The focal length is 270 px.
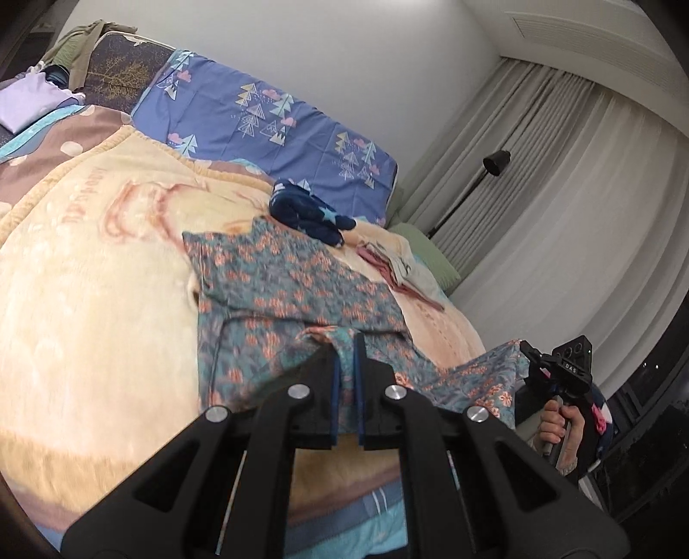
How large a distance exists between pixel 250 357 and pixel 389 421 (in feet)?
0.788

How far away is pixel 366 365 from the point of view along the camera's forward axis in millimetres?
97

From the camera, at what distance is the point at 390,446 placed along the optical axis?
0.223 ft

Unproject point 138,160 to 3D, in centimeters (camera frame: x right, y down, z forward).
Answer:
(-51.3, -27.8, 46.2)

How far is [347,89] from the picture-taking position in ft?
4.276

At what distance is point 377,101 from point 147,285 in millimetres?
1679

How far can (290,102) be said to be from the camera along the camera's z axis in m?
1.116

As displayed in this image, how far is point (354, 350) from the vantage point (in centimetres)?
10.8

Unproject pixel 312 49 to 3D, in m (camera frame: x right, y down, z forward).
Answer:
(-0.176, -1.231, 1.066)

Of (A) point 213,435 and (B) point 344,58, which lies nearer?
(A) point 213,435

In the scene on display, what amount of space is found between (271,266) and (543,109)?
6.141 ft

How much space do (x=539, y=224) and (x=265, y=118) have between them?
4.984ft

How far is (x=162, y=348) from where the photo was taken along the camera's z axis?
0.206m

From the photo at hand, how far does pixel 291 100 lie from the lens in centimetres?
111.5

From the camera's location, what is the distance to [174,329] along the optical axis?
232 millimetres

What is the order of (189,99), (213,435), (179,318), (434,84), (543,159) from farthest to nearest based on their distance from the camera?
(434,84), (543,159), (189,99), (179,318), (213,435)

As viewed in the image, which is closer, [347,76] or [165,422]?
[165,422]
